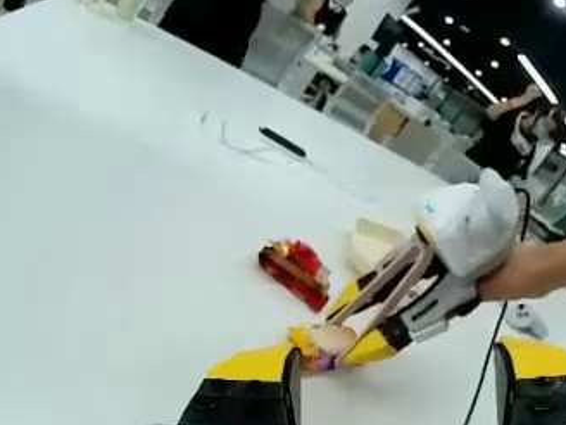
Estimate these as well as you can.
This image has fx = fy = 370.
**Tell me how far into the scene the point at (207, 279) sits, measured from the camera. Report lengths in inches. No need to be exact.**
14 in

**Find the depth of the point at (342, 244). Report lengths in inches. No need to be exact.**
23 in

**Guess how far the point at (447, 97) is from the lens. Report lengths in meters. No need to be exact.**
4.61 m

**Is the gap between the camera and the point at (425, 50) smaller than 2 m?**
no

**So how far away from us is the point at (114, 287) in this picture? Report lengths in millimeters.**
288 mm

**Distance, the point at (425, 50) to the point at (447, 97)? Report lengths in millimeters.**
803 mm

